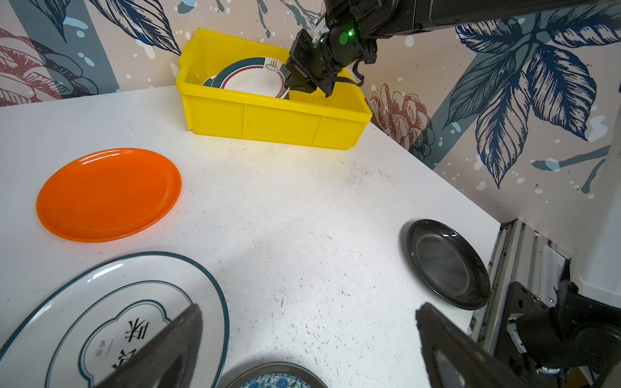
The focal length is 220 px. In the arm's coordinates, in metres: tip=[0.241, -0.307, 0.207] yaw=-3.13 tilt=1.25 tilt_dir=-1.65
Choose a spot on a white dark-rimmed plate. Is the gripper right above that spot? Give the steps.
White dark-rimmed plate: pixel (98, 319)
Going straight down, the gripper lands at: (261, 370)
Offset right in the picture ≈ -0.170 m
Offset up in the picture ≈ 0.034 m
Picture right, in the arm's axes = (cos(yaw), sin(yaw)) = (cos(-3.13), sin(-3.13)) = (-1.000, -0.012)
Picture up, in the arm's axes = (-sin(yaw), cos(yaw)) = (0.012, -1.000)
Move = offset right × picture right + offset up × picture up = -0.170 × (-1.000, -0.012) + 0.034 × (0.012, -1.000) = (0.170, -0.032) m
Goal = tip + move = (0.241, -0.307) + (0.170, -0.032) = (0.411, -0.339) m
Distance to move = √(0.170² + (-0.032)²) = 0.173 m
Lined up (within 0.02 m)? 0.173 ≥ 0.02, so no
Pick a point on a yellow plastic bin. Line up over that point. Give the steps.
Yellow plastic bin: pixel (313, 120)
Going straight down, the gripper lands at: (261, 370)
Offset right in the picture ≈ 0.040 m
Offset up in the picture ≈ 0.365 m
Picture right, in the arm's axes = (cos(yaw), sin(yaw)) = (cos(-3.13), sin(-3.13)) = (-1.000, -0.012)
Picture up, in the arm's axes = (-sin(yaw), cos(yaw)) = (0.012, -1.000)
Move = offset right × picture right + offset up × picture up = 0.040 × (-1.000, -0.012) + 0.365 × (0.012, -1.000) = (-0.036, -0.365) m
Goal = tip + move = (0.241, -0.307) + (-0.036, -0.365) = (0.205, -0.672) m
Distance to move = √((-0.036)² + (-0.365)²) = 0.367 m
Lined up to begin with (within 0.02 m)? 0.367 ≥ 0.02, so no
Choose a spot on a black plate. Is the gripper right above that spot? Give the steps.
Black plate: pixel (447, 262)
Going straight down, the gripper lands at: (261, 370)
Offset right in the picture ≈ 0.308 m
Offset up in the picture ≈ 0.154 m
Picture right, in the arm's axes = (cos(yaw), sin(yaw)) = (cos(-3.13), sin(-3.13)) = (-1.000, -0.012)
Picture up, in the arm's axes = (-sin(yaw), cos(yaw)) = (0.012, -1.000)
Move = offset right × picture right + offset up × picture up = 0.308 × (-1.000, -0.012) + 0.154 × (0.012, -1.000) = (-0.306, -0.158) m
Goal = tip + move = (0.241, -0.307) + (-0.306, -0.158) = (-0.065, -0.465) m
Distance to move = √((-0.306)² + (-0.158)²) = 0.344 m
Lined up (within 0.02 m)? 0.344 ≥ 0.02, so no
